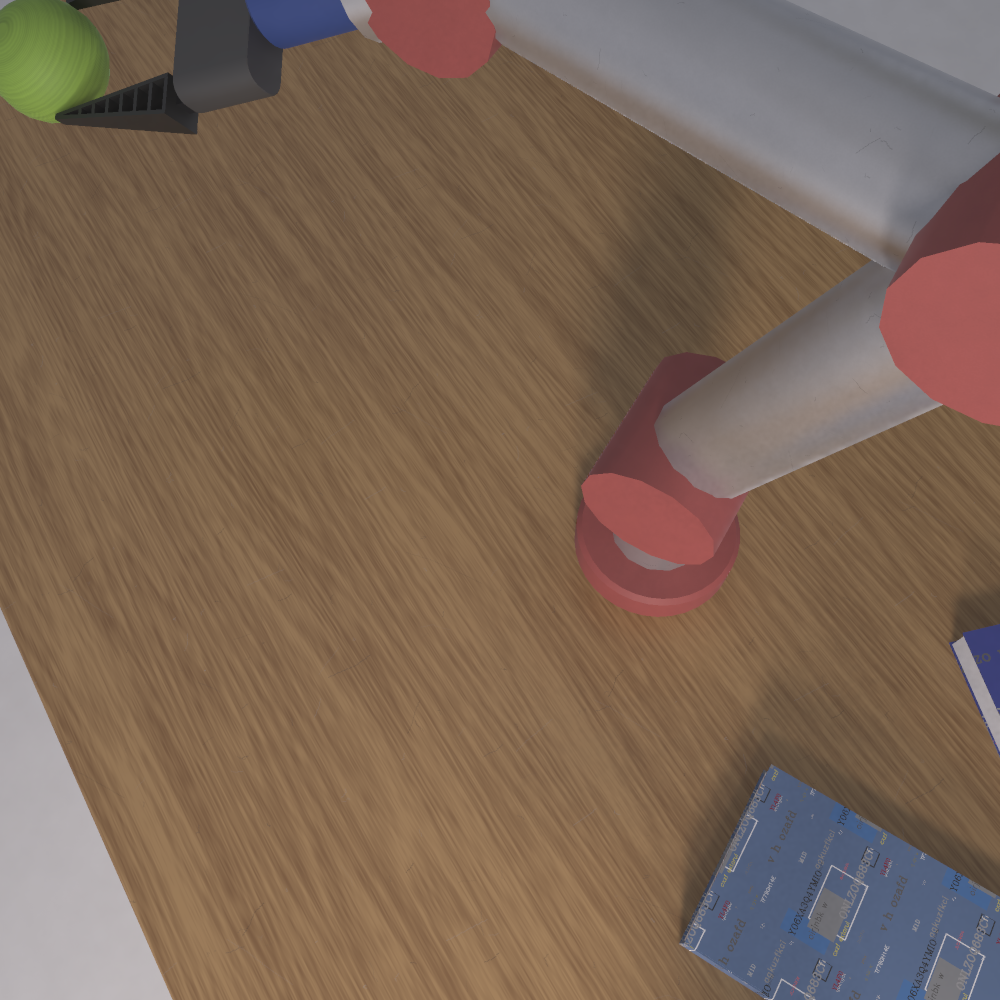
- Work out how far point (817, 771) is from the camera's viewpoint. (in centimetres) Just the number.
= 72.2
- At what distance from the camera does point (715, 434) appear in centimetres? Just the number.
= 55.9
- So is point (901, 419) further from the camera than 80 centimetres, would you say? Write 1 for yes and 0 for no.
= 0
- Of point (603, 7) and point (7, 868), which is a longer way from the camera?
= point (7, 868)
